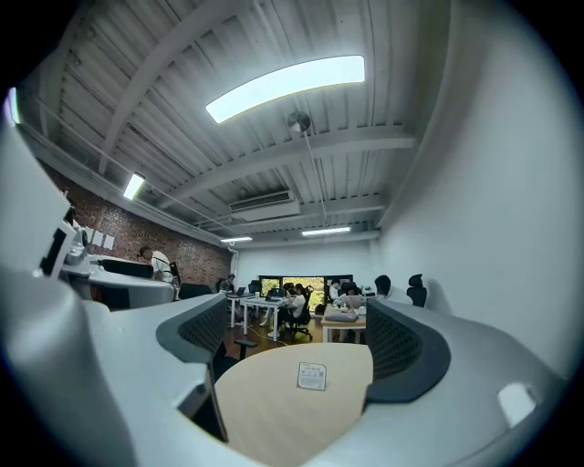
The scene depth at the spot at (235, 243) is 5.09 m.
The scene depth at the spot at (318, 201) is 3.01 m.
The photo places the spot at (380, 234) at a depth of 3.33 m.
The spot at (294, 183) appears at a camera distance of 2.50 m.
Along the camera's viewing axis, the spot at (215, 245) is 4.83 m out.
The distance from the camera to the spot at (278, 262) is 4.83 m.
